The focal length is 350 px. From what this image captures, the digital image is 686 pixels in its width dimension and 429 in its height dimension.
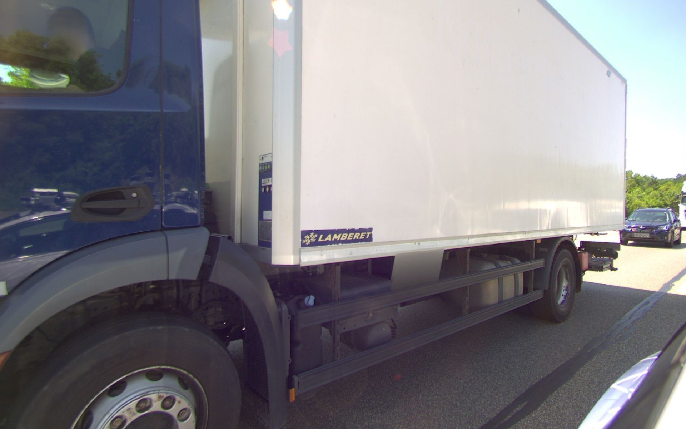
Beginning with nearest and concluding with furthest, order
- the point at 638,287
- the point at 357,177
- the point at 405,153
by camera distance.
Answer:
1. the point at 357,177
2. the point at 405,153
3. the point at 638,287

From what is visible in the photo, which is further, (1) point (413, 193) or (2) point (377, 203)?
(1) point (413, 193)

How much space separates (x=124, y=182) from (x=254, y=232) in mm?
977

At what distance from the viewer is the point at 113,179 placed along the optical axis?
1.55 m

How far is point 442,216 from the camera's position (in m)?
2.93

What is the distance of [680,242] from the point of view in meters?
17.1

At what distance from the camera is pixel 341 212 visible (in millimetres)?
2161

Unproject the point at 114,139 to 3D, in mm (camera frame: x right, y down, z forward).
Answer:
(-973, -297, 1544)

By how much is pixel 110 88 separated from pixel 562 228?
4934 millimetres

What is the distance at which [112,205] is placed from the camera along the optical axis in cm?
155

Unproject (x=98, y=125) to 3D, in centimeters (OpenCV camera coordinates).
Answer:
(-102, -35, 151)

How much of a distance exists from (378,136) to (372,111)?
168mm

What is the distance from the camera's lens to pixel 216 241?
2.51m

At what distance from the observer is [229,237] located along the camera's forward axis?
2.62m

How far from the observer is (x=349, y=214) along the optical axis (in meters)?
2.26

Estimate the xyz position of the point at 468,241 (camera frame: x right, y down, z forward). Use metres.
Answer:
(1.13, 0.26, 3.07)

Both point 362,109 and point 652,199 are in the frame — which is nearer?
point 362,109

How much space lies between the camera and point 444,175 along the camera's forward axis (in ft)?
9.68

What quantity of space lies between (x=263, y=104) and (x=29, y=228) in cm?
142

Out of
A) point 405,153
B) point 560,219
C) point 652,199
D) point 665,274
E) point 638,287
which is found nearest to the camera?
point 405,153

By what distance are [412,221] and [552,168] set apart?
9.00 ft

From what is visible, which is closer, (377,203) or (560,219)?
(377,203)

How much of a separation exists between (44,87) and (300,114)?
3.93 feet
